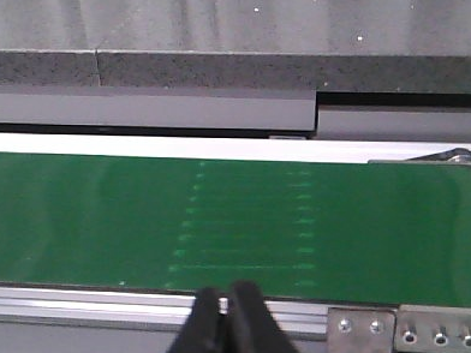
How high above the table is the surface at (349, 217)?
6.9cm
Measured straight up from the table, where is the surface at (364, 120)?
1.9cm
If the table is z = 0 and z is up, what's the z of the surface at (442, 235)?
6.9cm
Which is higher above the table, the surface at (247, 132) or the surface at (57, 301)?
the surface at (57, 301)
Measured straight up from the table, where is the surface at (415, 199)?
6.9cm
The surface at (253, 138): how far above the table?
0.0cm
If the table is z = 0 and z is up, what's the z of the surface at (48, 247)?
7.0cm
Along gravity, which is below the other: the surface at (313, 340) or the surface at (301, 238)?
the surface at (313, 340)
